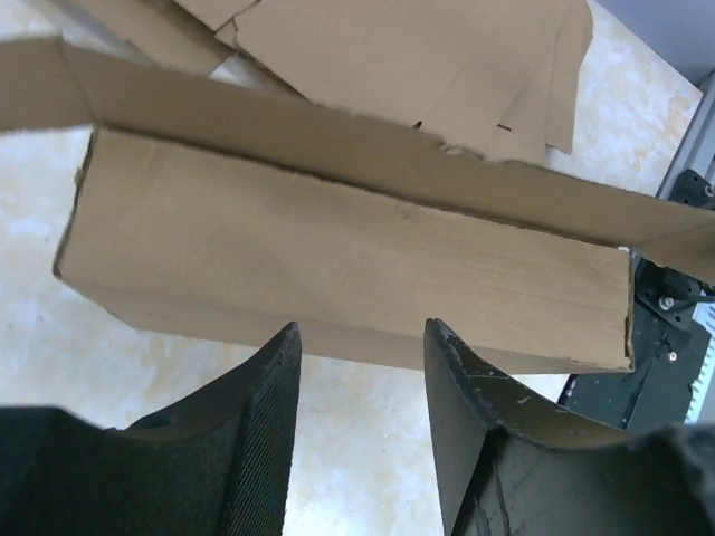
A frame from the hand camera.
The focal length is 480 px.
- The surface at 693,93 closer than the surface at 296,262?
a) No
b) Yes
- a
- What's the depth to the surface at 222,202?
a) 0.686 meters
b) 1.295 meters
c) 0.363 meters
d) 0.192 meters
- d
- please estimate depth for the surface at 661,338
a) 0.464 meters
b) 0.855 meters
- a
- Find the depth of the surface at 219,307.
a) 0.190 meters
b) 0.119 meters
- a
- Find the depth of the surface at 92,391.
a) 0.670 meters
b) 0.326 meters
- b
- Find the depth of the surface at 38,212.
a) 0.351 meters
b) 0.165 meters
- a
